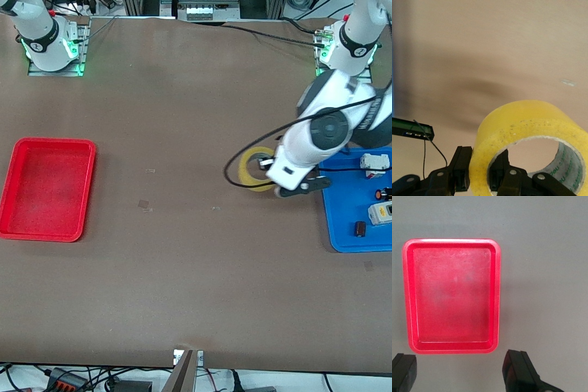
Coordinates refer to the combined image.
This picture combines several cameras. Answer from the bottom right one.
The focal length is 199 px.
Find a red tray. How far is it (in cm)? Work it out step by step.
Location: (412, 298)
Endpoints: (451, 239), (451, 353)
Size in the image = 353 - 239 = 114 px
Physical size ≈ 33.1 cm
Depth = focal length · physical size / size in the image = 199 · 33.1 / 114 = 57.8 cm
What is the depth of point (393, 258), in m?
0.557
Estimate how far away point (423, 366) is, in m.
0.628
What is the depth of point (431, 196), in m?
0.526
